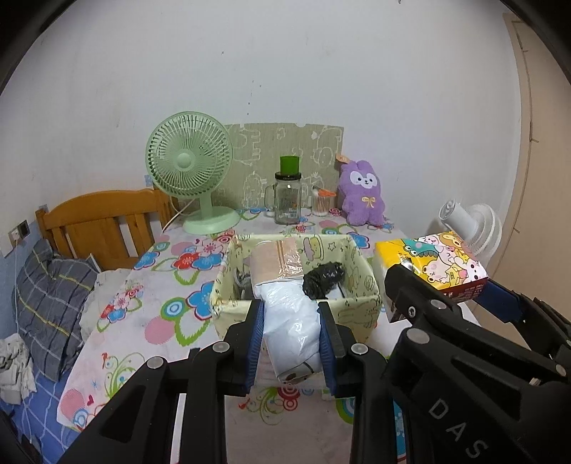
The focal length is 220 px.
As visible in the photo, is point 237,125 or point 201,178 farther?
point 237,125

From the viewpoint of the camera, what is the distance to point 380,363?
0.063 meters

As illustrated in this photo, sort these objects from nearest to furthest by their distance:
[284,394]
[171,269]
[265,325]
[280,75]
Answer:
[265,325], [284,394], [171,269], [280,75]

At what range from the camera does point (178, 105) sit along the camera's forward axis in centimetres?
52.2

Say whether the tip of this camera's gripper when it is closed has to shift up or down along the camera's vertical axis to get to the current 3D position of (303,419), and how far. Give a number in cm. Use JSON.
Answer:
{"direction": "down", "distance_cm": 15.3}

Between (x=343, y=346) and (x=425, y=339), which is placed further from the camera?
(x=343, y=346)

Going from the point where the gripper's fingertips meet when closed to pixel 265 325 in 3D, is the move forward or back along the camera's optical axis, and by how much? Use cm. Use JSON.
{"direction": "back", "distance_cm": 2.2}

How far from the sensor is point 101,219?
645 mm

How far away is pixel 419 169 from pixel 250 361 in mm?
871

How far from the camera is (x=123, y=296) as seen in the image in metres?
0.333

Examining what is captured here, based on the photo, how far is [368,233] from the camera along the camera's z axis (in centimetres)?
57.8

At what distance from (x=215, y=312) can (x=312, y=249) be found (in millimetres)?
192

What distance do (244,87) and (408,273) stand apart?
68.3 centimetres

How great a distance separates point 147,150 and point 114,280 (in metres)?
0.395

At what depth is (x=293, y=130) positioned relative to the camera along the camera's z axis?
609mm

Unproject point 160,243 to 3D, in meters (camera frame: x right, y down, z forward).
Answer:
(-0.340, -0.017, 0.516)

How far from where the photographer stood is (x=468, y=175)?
69.4 centimetres

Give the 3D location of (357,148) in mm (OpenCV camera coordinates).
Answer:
(230, -335, 646)

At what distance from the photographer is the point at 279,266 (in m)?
0.128

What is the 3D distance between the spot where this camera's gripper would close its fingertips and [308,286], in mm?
194

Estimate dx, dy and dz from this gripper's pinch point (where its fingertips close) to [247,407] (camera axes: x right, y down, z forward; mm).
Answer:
(-46, 145, 71)

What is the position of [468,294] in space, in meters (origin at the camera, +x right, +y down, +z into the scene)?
(0.115, 0.029, 0.103)

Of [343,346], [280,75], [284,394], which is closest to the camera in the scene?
[343,346]

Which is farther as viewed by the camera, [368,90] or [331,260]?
[368,90]

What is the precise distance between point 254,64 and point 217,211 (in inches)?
18.98

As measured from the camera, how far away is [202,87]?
1.651 feet

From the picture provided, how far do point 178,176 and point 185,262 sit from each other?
19.6cm
